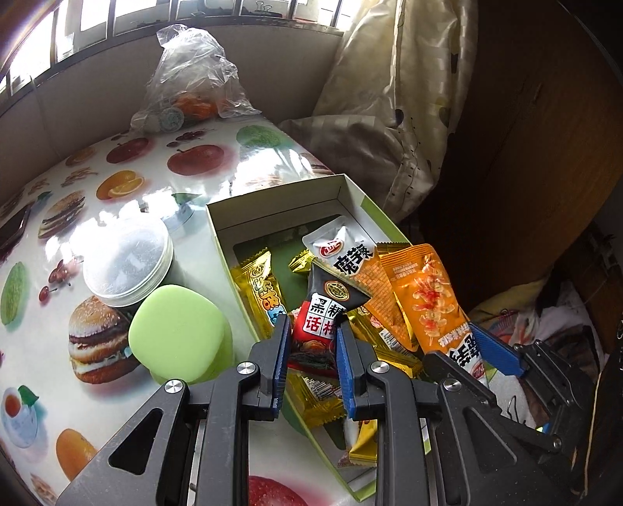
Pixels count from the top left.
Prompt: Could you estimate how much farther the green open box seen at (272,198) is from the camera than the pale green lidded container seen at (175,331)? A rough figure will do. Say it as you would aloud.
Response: One hundred twenty millimetres.

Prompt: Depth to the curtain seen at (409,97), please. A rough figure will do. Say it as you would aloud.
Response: Four hundred fourteen millimetres.

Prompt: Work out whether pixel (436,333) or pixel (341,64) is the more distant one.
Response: Pixel (341,64).

